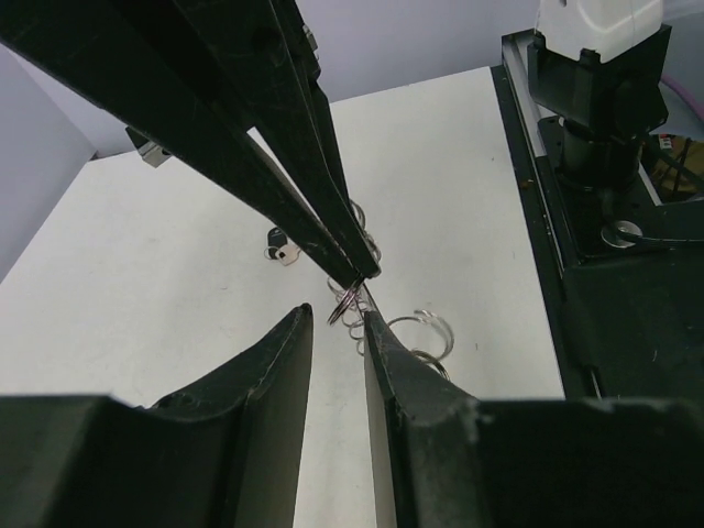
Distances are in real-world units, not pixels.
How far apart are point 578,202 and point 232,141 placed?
0.36 m

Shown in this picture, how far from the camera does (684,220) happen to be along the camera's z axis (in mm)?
353

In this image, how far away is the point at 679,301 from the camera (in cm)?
31.6

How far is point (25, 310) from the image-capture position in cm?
55.3

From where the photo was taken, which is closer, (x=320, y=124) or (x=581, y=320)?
(x=320, y=124)

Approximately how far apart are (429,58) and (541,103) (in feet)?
1.09

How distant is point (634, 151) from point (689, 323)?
14.6cm

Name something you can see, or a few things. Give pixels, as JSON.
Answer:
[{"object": "keyring", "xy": [429, 331]}]

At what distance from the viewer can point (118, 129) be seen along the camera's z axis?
773 mm

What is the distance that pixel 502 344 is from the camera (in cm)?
33.8

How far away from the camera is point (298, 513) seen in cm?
30.7

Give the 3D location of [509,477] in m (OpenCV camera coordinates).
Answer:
(0.011, 0.015, 0.030)

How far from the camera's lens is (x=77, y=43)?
9.3 centimetres

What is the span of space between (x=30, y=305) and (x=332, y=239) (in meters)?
0.59

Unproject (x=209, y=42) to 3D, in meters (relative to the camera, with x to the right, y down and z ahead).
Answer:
(-0.033, -0.053, 0.100)

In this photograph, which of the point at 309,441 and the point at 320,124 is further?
the point at 309,441

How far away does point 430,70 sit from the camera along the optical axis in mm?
644

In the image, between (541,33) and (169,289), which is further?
(169,289)
